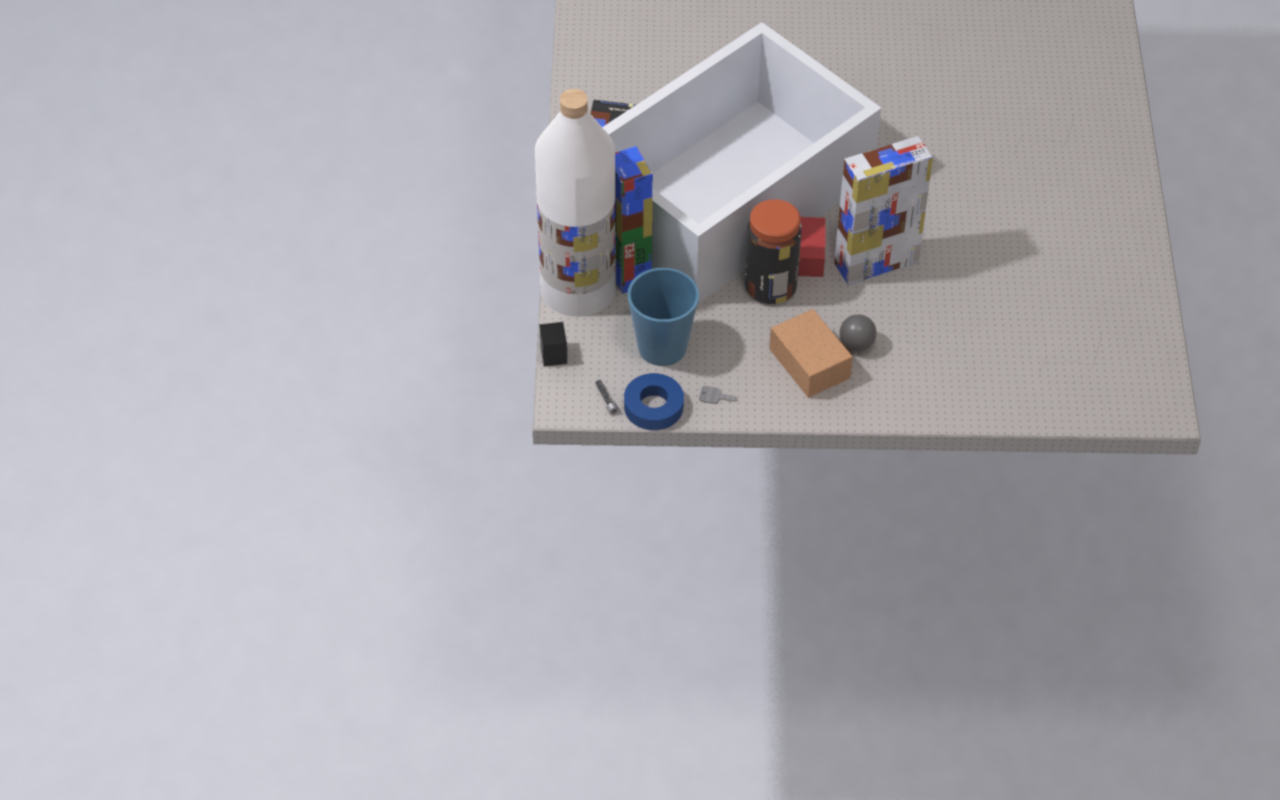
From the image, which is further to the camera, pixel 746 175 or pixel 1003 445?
pixel 746 175

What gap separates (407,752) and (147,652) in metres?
0.404

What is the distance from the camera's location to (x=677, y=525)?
3667 millimetres

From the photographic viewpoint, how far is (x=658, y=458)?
3.743 meters

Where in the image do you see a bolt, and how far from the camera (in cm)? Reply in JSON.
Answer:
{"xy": [607, 398], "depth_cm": 285.4}

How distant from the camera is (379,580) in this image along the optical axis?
11.826ft

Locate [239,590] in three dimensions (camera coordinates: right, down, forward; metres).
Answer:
(-0.569, 0.271, 3.593)

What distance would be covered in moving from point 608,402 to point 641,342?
0.081m

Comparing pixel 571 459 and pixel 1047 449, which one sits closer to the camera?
pixel 1047 449

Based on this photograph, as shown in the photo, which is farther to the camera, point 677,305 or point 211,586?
point 211,586

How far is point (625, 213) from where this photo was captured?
112.45 inches

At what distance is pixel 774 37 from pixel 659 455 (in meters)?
0.871

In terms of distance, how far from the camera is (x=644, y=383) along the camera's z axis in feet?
9.368

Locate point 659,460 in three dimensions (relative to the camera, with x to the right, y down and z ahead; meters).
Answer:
(0.029, 0.089, 3.740)

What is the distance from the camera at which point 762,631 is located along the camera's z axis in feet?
11.659

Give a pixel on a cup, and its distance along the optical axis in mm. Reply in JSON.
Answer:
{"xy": [663, 314], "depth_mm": 2910}

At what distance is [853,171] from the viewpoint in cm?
284.1

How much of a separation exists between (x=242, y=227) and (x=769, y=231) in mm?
1404

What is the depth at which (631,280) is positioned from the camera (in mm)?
2950
